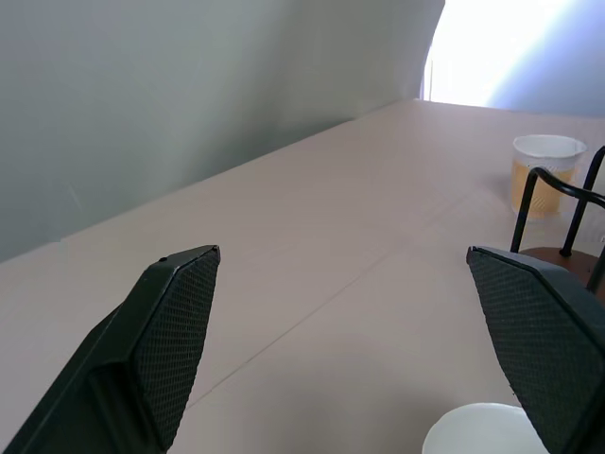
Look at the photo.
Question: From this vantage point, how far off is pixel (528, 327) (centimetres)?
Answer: 7.5

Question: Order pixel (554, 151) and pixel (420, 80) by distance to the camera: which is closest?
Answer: pixel (554, 151)

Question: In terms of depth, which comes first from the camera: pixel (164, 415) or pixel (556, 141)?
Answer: pixel (164, 415)

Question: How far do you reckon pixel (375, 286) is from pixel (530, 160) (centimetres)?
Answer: 22.1

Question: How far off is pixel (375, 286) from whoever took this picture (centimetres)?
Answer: 37.4

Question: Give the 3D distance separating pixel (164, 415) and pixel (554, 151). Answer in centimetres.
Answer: 49.6

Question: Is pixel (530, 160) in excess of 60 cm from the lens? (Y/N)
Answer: N

